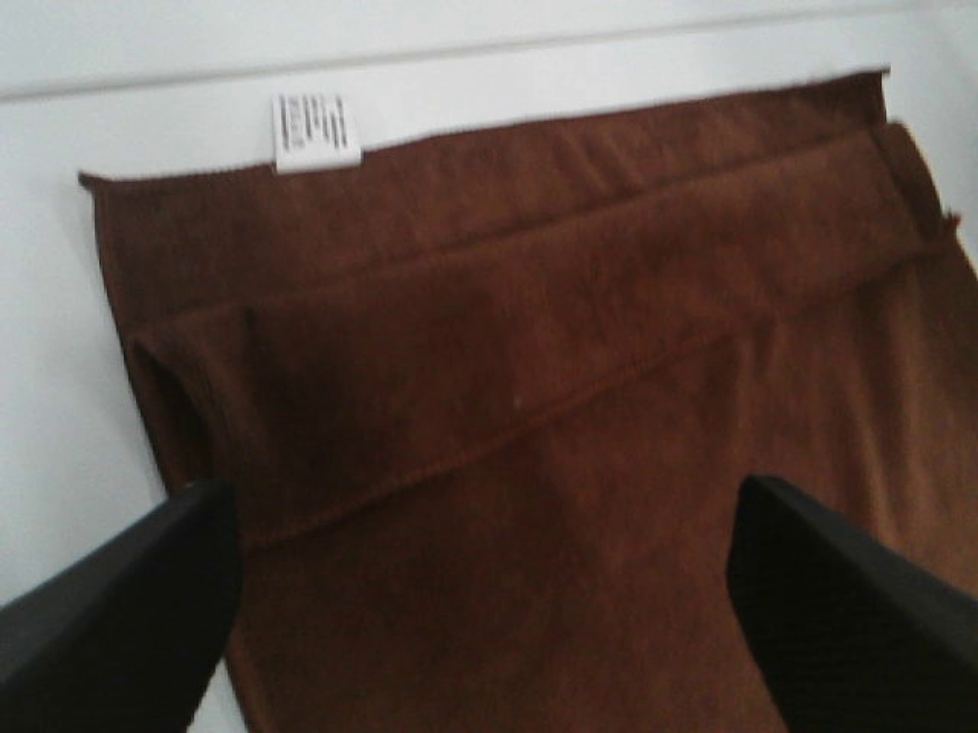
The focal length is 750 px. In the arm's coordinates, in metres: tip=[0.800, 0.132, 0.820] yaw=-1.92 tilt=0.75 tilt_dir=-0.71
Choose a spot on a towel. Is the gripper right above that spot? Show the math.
Towel: at (550, 460)
Going straight down, the gripper lands at: (367, 553)
Error right in the image ≈ 0.055 m
Error up in the image ≈ 0.030 m
Image right, in the arm's axes = (cos(yaw), sin(yaw)) = (cos(-1.92), sin(-1.92)) = (-0.342, -0.940)
Image up, in the arm's axes = (-sin(yaw), cos(yaw)) = (0.940, -0.342)
Move = error right × image right + error up × image up = 0.055 × (-0.342, -0.940) + 0.030 × (0.940, -0.342) = (0.009, -0.062) m
Target = tip + move = (0.800, 0.132) + (0.009, -0.062) = (0.809, 0.070) m
Distance to move = √(0.009² + (-0.062)²) = 0.063 m
Lined up (within 0.02 m)? 0.063 ≥ 0.02, so no
